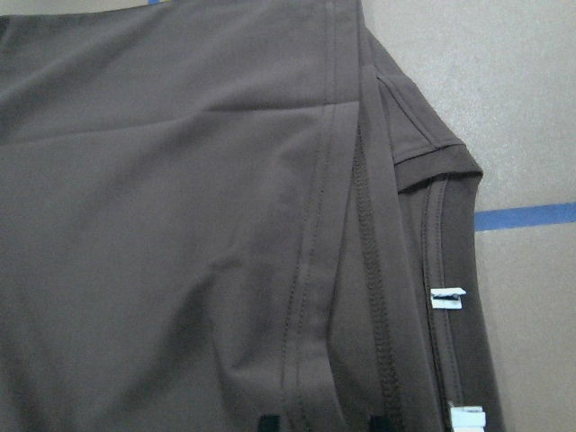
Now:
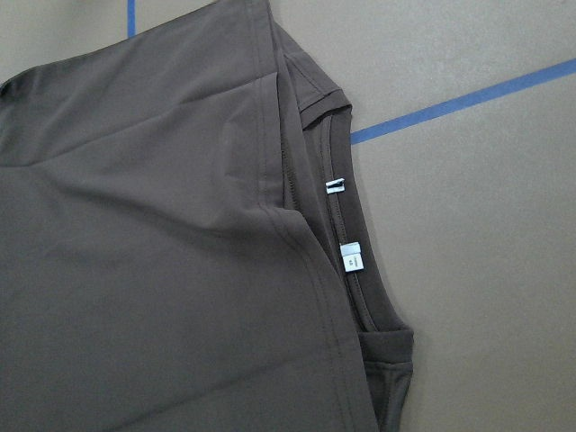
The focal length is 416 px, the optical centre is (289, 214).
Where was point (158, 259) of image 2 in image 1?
[133, 349]
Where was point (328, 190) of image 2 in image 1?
[433, 301]
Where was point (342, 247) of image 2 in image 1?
[454, 410]
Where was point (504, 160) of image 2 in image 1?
out of view
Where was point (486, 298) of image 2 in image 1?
out of view
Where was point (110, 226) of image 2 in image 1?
[66, 272]
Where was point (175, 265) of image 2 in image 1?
[158, 367]
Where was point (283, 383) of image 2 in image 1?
out of view
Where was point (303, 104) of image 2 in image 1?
[401, 154]
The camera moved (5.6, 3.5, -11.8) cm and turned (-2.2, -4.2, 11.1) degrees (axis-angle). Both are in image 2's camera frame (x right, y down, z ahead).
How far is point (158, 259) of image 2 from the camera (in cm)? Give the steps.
In image 1: (133, 349)
Lens distortion: small
Without the rotation = (133, 349) rotated by (2.2, 4.2, -11.1) degrees = (195, 352)
Disparity in y = 352 - 259 = 93 px
Pixels from centre = 352 - 214 = 138 px
Depth = (focal length * move down - pixels from centre * move ahead) / disparity = (416 * 3.5 - 138 * (-11.8)) / 93 = (1456 - (-1628.4)) / 93 = 3084.4 / 93 = 33.2 cm
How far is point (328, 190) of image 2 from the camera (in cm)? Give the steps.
In image 1: (433, 301)
Lens distortion: small
Without the rotation = (433, 301) rotated by (2.2, 4.2, -11.1) degrees = (480, 254)
Disparity in x = 480 - 328 = 152 px
Pixels from centre = 480 - 289 = 191 px
Depth = (focal length * move right - pixels from centre * move ahead) / disparity = (416 * 5.6 - 191 * (-11.8)) / 152 = (2329.6 - (-2253.8)) / 152 = 4583.4 / 152 = 30.2 cm
